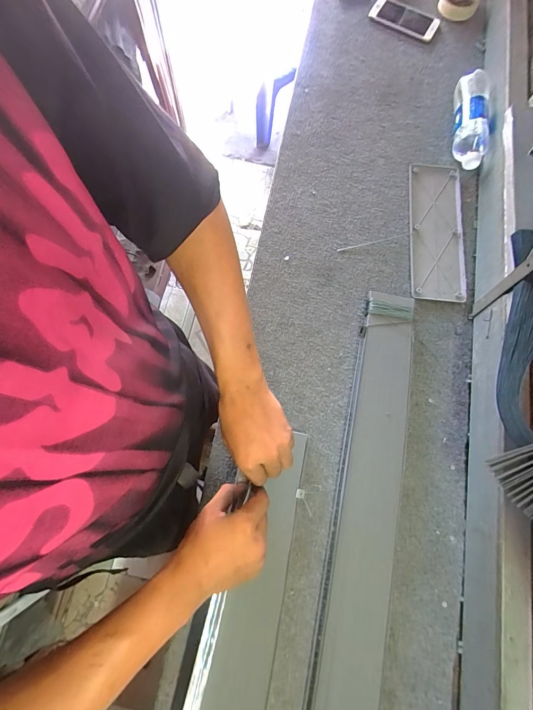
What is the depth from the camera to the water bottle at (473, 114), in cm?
64.7
